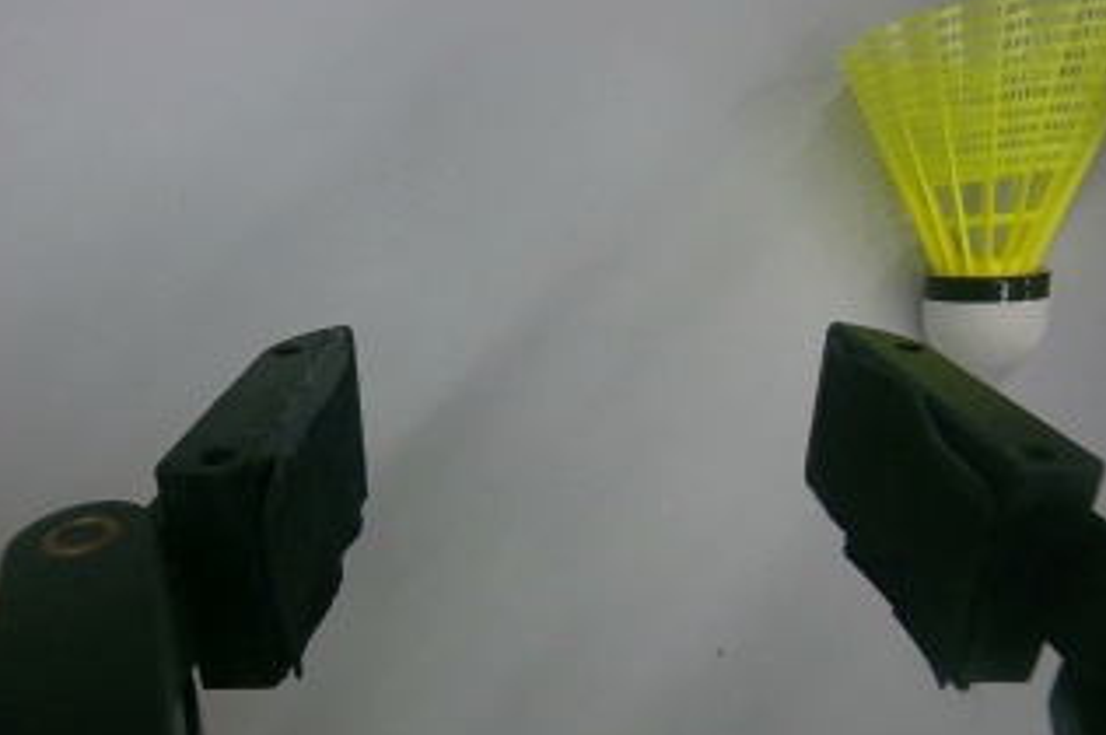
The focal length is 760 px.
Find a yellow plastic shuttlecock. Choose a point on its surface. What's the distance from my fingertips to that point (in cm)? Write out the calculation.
Where the fingertips would meet: at (569, 376), depth ≈ 10.8 cm
Yellow plastic shuttlecock: at (992, 82), depth ≈ 15.5 cm
Ahead = object depth - fingertip depth = 15.5 - 10.8 = 4.7 cm
Right of the fingertips ≈ 8.9 cm
Down from the fingertips ≈ -6.3 cm
Straight-line distance = √(ahead² + right² + down²) = √(4.7² + 8.9² + (-6.3)²) = 11.9 cm
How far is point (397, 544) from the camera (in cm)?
18.5
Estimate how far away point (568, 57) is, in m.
0.20
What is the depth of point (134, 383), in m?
0.18
